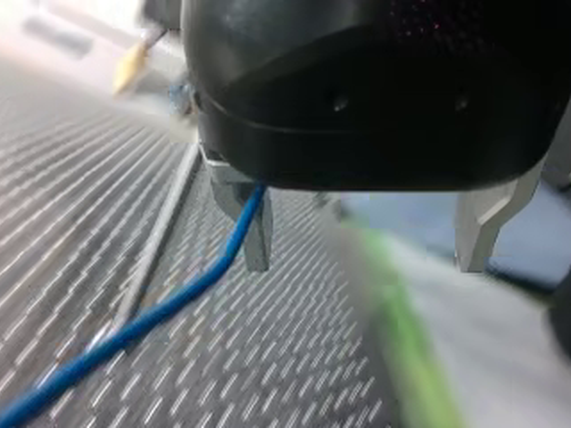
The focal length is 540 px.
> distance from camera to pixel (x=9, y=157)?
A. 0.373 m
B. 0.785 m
A
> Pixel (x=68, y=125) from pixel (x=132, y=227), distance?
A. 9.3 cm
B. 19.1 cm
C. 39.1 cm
B
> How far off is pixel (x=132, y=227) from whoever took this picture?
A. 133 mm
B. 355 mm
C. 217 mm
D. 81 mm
B
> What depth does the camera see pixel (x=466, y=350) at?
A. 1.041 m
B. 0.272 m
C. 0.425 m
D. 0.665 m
C
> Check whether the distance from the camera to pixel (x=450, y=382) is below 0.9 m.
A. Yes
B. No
A
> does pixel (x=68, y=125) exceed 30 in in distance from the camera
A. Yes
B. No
B
